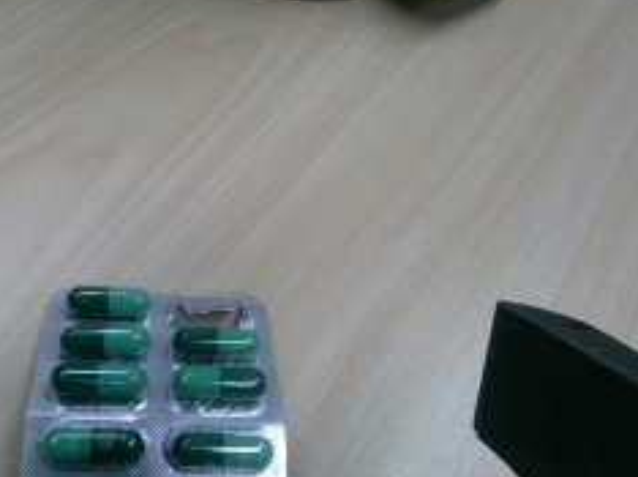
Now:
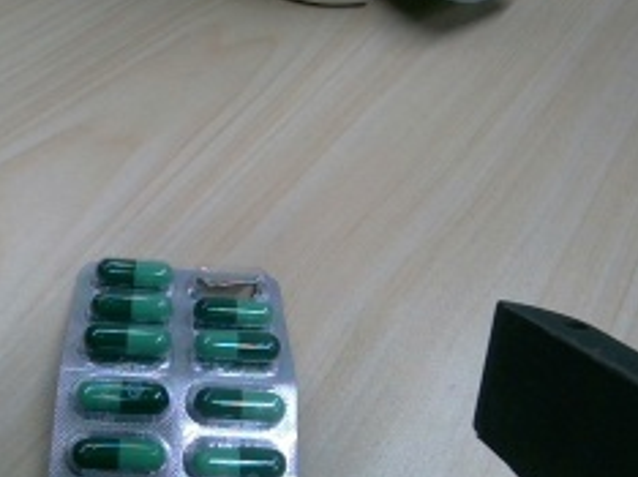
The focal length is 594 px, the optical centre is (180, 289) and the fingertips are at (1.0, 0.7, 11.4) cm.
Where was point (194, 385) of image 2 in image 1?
[173, 429]
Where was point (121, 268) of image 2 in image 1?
[93, 297]
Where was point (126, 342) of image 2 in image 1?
[97, 382]
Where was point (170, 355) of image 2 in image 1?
[146, 395]
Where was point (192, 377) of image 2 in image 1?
[170, 419]
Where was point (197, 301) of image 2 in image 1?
[177, 331]
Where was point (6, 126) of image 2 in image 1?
out of view
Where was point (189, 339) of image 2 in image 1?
[168, 375]
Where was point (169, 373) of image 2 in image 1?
[145, 415]
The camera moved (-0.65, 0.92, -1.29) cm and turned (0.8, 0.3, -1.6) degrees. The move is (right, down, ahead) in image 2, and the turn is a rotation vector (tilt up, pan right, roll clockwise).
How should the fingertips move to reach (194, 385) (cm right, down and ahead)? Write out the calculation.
Match in image 1: (173, 429)
Lens distortion: small
Corrected for the turn = (173, 429) rotated by (-0.8, -0.3, 1.6) degrees = (166, 438)
Shift in y = 438 - 385 = 53 px
Pixels from centre = 438 - 289 = 149 px
Depth = (focal length * move down - pixels from centre * move ahead) / shift = (594 * 0.92 - 149 * (-1.29)) / 53 = (546.48 - (-192.21)) / 53 = 738.69 / 53 = 13.9 cm
Right of the camera = (x - centre x) * depth / focal length = (194 - 180) * 13.9 / 594 = 0.3 cm
Down from the camera = (y - centre y) * depth / focal length = (385 - 289) * 13.9 / 594 = 2.2 cm
From the fingertips = (right, down, depth) - fingertips = (0.3, 2.2, 13.9) - (1.0, 0.7, 11.4) = (-0.7, 1.5, 2.5) cm
Between the fingers? no
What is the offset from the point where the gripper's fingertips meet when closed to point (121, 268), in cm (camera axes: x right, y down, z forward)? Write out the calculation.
Match in image 1: (93, 297)
Lens distortion: small
Corrected for the turn = (93, 297) rotated by (-0.8, -0.3, 1.6) degrees = (89, 303)
Shift in y = 303 - 268 = 35 px
Pixels from centre = 303 - 289 = 14 px
Depth = (focal length * move down - pixels from centre * move ahead) / shift = (594 * 0.92 - 14 * (-1.29)) / 35 = (546.48 - (-18.06)) / 35 = 564.54 / 35 = 16.1 cm
Right of the camera = (x - centre x) * depth / focal length = (121 - 180) * 16.1 / 594 = -1.6 cm
Down from the camera = (y - centre y) * depth / focal length = (268 - 289) * 16.1 / 594 = -0.6 cm
From the fingertips = (right, down, depth) - fingertips = (-1.6, -0.6, 16.1) - (1.0, 0.7, 11.4) = (-2.6, -1.3, 4.7) cm
Between the fingers? no
